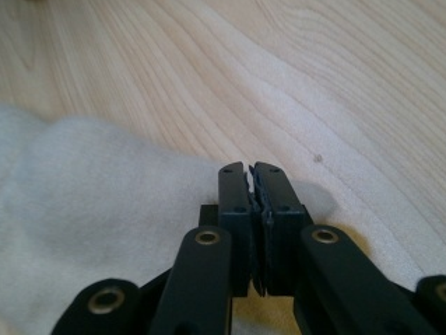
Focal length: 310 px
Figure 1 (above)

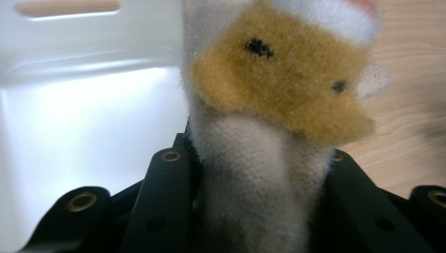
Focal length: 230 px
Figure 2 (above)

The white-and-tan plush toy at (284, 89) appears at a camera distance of 6.6 centimetres.
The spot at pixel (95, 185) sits 21.9 centimetres from the camera.
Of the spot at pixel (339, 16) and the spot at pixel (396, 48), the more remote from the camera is the spot at pixel (396, 48).
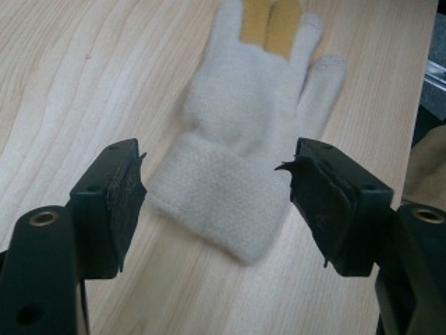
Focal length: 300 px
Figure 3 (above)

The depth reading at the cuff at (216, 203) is 16.8 centimetres.
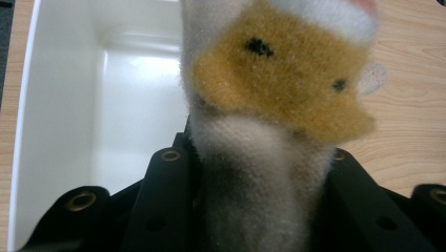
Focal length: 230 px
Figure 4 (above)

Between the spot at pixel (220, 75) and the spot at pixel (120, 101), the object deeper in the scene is the spot at pixel (120, 101).
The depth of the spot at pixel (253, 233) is 6.7 centimetres.
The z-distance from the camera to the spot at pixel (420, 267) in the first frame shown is 11.8 centimetres.
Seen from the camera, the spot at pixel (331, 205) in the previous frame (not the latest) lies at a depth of 8.6 centimetres.
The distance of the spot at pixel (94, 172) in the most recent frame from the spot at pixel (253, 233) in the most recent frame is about 20.6 centimetres.
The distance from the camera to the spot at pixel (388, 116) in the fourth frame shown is 30.9 centimetres.
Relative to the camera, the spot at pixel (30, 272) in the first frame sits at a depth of 12.2 centimetres.
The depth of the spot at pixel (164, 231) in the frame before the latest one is 17.5 centimetres.
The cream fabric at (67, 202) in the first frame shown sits 12.4 centimetres from the camera.
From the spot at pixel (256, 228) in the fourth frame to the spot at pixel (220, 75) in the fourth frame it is 4.7 centimetres.
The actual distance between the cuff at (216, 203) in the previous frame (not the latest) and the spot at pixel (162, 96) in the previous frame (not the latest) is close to 8.4 centimetres.
